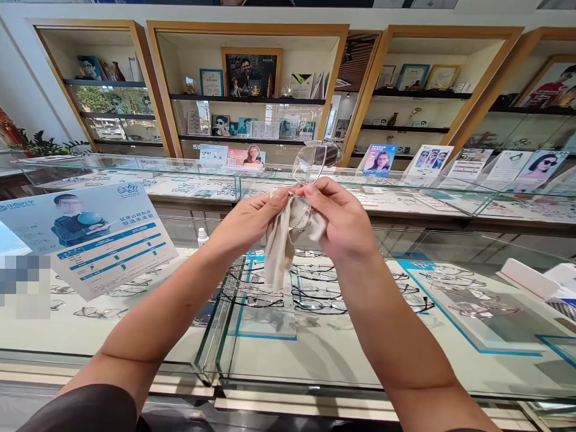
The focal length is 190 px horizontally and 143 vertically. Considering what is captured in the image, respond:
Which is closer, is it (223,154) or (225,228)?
(225,228)

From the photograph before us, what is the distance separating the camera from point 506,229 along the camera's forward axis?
6.343 ft

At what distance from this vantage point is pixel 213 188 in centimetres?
159.3

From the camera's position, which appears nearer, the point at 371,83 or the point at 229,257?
the point at 229,257

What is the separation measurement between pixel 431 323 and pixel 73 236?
0.995 metres

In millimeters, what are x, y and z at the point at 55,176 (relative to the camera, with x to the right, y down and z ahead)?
(-2760, -619, 1894)

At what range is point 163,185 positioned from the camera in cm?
161.0

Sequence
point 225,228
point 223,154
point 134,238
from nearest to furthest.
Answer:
point 225,228, point 134,238, point 223,154

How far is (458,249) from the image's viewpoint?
2047 mm

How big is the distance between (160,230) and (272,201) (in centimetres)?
39.5

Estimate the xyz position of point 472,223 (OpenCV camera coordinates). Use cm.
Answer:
(157.5, 8.9, 181.4)

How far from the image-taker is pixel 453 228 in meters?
1.793

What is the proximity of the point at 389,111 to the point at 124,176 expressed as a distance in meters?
3.083

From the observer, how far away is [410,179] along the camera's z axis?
6.084 ft

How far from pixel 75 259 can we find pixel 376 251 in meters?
0.519

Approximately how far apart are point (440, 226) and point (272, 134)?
206.7 cm

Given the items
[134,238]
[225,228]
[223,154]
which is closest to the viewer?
[225,228]

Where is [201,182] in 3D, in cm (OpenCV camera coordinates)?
(-84.8, -43.0, 173.4)

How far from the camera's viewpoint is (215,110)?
6.853 ft

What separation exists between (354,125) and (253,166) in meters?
1.258

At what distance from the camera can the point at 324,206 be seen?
0.199 meters

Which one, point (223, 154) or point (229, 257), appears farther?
point (223, 154)

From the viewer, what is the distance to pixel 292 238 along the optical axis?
246mm
